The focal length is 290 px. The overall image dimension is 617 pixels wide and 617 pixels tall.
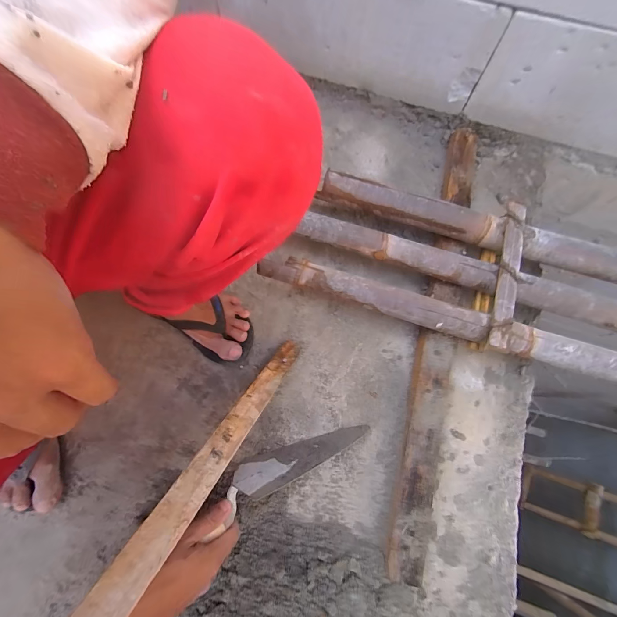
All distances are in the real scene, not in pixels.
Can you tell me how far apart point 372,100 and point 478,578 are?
0.963 metres

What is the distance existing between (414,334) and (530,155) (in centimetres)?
54.4

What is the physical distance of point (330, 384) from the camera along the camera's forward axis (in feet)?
1.727

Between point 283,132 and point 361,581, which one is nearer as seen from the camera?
point 283,132

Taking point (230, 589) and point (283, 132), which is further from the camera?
point (230, 589)

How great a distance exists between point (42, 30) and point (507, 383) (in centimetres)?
67.5

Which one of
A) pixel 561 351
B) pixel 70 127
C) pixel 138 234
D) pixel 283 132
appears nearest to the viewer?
pixel 70 127

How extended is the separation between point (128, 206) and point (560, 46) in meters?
0.758

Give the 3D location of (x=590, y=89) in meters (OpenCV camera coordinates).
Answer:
(0.538, -0.418, 0.553)

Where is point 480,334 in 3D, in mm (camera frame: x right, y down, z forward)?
(285, 43, 481)

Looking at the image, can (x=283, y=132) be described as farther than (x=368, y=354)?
No

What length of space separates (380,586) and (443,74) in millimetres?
930

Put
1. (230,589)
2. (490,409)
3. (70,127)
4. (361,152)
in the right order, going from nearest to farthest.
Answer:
(70,127)
(230,589)
(490,409)
(361,152)

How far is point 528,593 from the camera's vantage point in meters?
1.718

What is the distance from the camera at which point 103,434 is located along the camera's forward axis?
0.489 m

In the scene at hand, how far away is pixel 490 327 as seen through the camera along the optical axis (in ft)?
1.556

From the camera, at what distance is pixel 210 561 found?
333 mm

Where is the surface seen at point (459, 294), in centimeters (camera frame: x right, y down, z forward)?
(28.8, -2.8, 55.3)

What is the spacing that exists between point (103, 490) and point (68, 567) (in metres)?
0.102

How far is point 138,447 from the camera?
1.588ft

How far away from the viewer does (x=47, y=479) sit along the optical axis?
443 millimetres

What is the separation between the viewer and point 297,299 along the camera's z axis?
1.910ft

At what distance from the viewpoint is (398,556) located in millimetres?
413
